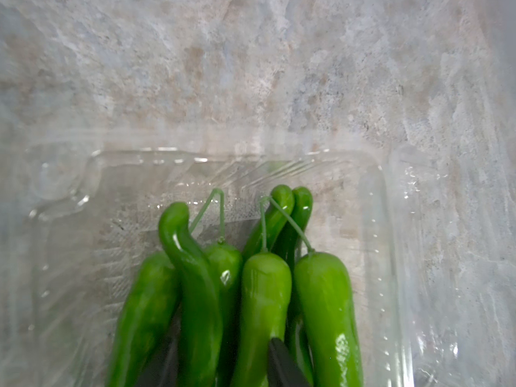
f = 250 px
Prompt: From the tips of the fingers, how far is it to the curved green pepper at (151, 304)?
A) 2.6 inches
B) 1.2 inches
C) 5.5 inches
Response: B)

